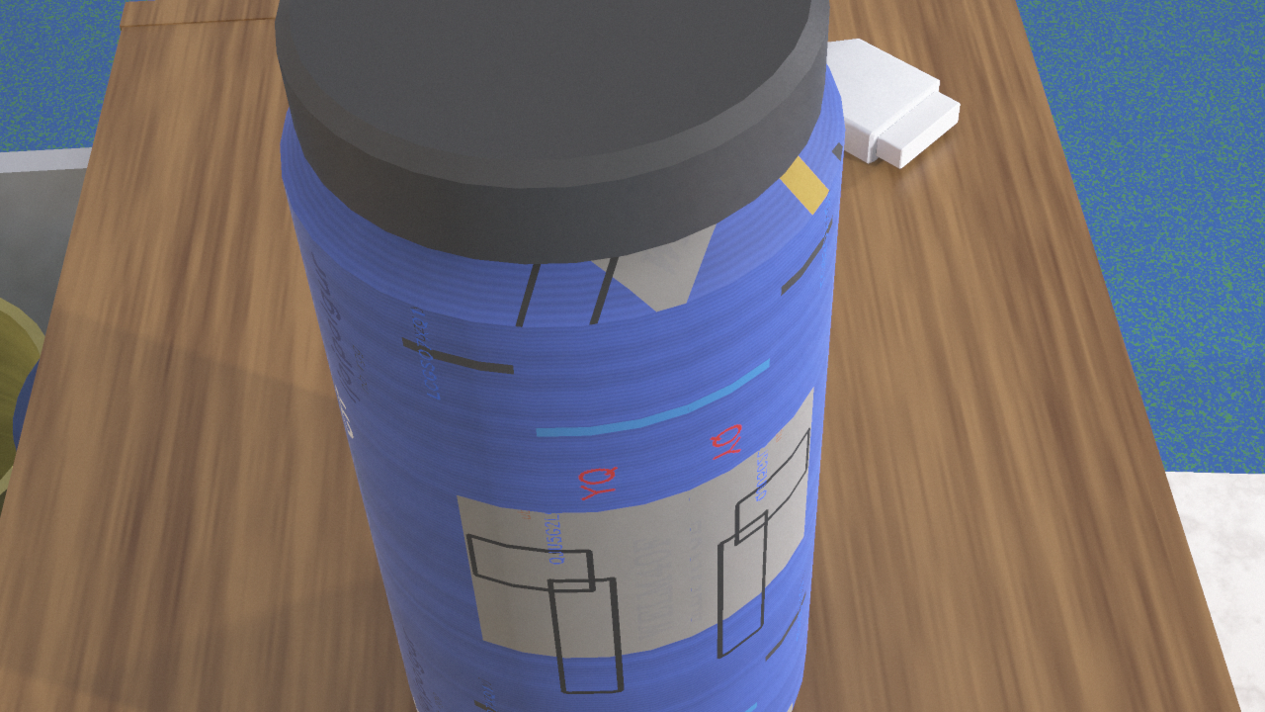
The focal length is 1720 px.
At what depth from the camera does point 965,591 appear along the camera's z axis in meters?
0.31

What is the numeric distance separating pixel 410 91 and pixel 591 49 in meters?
0.02

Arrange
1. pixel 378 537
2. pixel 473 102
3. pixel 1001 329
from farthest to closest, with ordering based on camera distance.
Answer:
pixel 1001 329
pixel 378 537
pixel 473 102

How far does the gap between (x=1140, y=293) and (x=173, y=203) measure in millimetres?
1500

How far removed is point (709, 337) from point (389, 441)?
0.151 ft

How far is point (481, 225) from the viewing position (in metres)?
0.18

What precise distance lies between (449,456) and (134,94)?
0.769 ft

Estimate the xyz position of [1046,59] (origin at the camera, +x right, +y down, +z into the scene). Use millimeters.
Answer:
(481, -344, 2002)

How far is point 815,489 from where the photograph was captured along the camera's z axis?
0.25 m

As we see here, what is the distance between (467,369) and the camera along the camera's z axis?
0.20 meters

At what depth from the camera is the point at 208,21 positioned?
16.82 inches

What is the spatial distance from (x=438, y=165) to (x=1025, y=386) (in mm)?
191

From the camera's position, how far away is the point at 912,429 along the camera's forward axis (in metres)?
0.33

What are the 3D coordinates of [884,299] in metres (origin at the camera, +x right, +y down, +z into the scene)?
(0.052, -0.012, 0.357)

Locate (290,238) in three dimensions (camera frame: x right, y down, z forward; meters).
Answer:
(-0.075, -0.026, 0.375)

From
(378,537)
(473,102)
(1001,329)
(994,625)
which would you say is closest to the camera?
(473,102)

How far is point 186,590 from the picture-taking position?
31.4 centimetres

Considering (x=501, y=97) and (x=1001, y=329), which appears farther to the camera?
(x=1001, y=329)

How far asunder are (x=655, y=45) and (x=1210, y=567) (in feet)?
1.58

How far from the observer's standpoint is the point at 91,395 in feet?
1.14

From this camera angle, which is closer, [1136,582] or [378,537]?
[378,537]

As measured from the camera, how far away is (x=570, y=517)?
8.41 inches

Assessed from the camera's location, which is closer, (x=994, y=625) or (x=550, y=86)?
(x=550, y=86)
